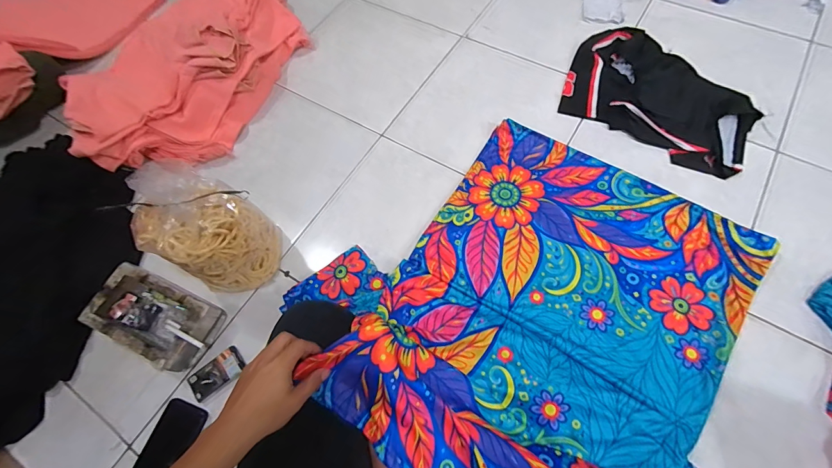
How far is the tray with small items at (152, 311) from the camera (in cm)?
71.1
